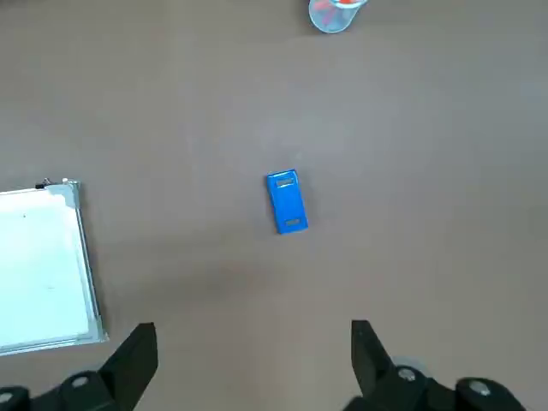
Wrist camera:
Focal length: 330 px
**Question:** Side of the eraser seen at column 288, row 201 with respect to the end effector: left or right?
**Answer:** Going by the photo, right.

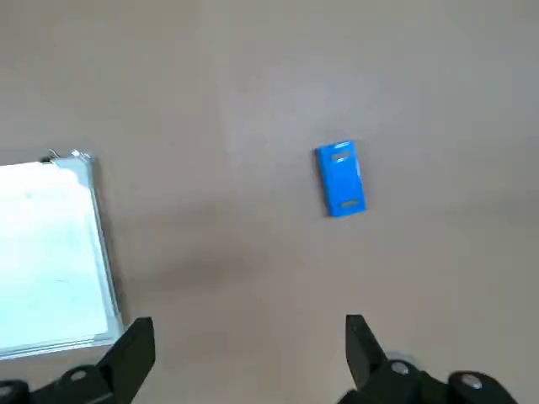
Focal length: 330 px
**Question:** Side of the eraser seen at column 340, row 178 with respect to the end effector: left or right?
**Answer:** Going by the photo, right.

